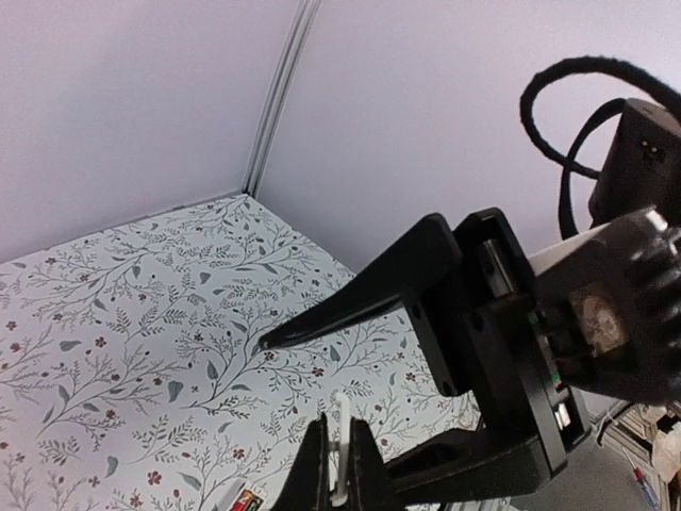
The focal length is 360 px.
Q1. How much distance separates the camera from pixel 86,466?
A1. 277 millimetres

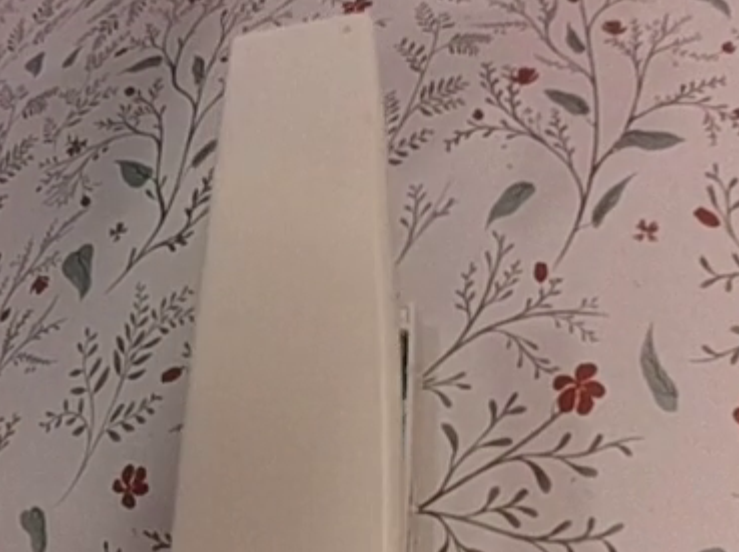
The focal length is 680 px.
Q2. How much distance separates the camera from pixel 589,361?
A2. 225 millimetres

